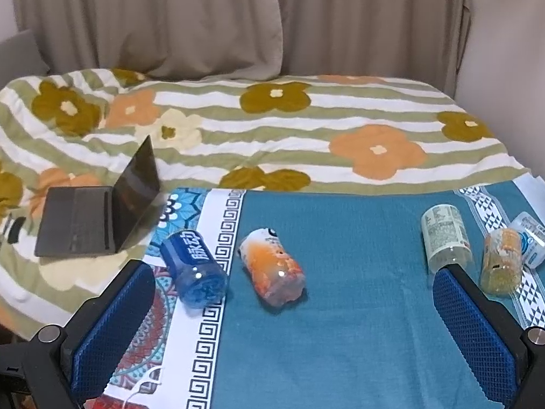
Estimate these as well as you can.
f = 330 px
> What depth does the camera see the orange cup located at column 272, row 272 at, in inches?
14.1
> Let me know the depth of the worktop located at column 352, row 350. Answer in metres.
0.331
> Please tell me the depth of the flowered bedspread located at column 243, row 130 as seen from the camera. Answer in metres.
1.066
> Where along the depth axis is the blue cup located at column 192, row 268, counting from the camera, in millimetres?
349
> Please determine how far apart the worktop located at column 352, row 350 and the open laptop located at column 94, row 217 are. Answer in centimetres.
71.6
